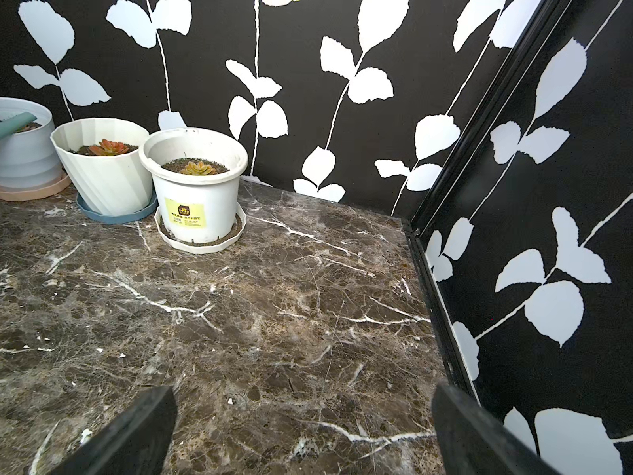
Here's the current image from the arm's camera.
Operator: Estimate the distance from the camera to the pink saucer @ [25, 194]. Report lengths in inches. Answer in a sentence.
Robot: Along the camera's viewing axis, the pink saucer @ [25, 194] is 17.4 inches out.
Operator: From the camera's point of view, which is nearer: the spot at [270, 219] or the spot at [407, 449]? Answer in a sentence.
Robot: Looking at the spot at [270, 219] and the spot at [407, 449], the camera sits closer to the spot at [407, 449].
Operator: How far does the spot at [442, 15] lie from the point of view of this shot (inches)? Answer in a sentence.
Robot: The depth at the spot at [442, 15] is 19.7 inches.
